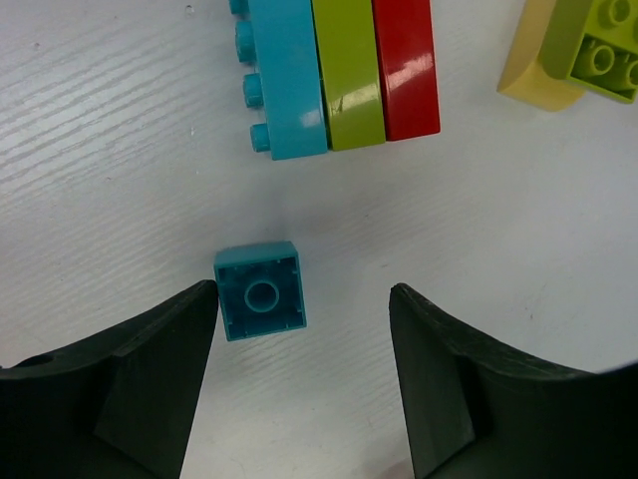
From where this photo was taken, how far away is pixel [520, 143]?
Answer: Around 178 mm
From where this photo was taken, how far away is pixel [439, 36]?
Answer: Around 158 mm
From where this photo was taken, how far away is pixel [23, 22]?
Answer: Around 130 mm
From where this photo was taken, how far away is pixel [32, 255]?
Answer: Around 148 mm
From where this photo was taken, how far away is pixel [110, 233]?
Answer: Around 152 mm
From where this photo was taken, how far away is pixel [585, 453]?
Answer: Around 45 mm
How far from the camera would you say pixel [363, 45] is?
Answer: Around 123 mm
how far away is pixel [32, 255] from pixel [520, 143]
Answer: Around 212 mm
